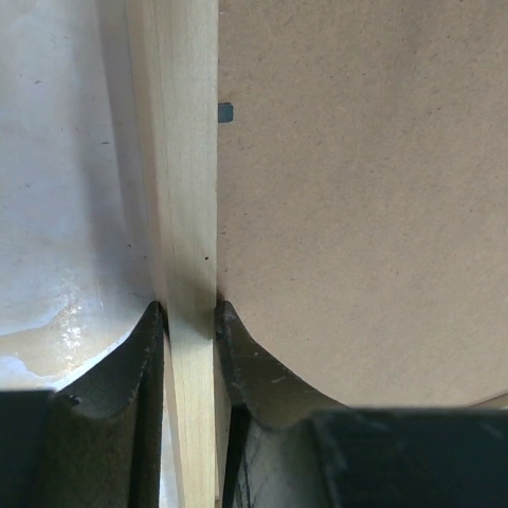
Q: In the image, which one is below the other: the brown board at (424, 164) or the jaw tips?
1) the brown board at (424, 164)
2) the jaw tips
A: 2
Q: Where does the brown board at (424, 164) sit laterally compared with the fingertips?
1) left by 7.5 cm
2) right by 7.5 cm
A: 2
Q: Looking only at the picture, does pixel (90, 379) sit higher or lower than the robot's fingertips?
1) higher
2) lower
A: 2
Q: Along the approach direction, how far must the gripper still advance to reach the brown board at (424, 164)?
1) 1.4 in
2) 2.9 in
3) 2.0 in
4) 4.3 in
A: 1
